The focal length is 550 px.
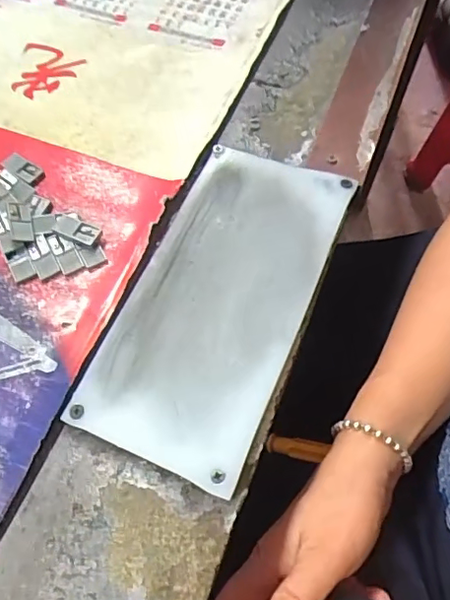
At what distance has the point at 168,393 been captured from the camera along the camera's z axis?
27.8cm

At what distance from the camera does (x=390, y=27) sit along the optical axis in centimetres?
41.1

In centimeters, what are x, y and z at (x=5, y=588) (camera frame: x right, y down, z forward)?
(-10.1, 13.2, 24.6)

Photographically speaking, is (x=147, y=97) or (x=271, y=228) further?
(x=147, y=97)

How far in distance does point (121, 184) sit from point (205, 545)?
221mm

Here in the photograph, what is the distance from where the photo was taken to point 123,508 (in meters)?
0.262

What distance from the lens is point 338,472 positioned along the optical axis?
0.313 metres

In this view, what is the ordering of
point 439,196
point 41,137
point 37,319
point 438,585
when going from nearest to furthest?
point 37,319 < point 438,585 < point 41,137 < point 439,196

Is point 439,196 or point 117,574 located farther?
point 439,196

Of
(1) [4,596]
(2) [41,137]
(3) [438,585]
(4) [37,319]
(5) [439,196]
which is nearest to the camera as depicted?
(1) [4,596]

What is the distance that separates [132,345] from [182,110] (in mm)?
186

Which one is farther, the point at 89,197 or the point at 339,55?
the point at 339,55

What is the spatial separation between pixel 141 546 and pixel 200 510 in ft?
0.104

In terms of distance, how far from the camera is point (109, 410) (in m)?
0.274

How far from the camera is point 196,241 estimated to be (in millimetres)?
323

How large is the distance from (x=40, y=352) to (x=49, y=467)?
63 millimetres

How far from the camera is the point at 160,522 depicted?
259mm

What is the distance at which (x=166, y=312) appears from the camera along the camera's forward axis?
0.301 meters

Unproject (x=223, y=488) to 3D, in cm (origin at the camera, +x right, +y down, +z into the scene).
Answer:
(-0.1, 9.0, 25.9)

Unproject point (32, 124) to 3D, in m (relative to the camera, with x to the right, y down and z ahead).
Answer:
(-0.132, -0.120, 0.378)

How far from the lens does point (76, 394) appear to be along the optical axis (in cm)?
28.1

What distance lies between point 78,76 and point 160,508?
0.308 m

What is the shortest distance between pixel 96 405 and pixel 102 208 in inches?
5.12
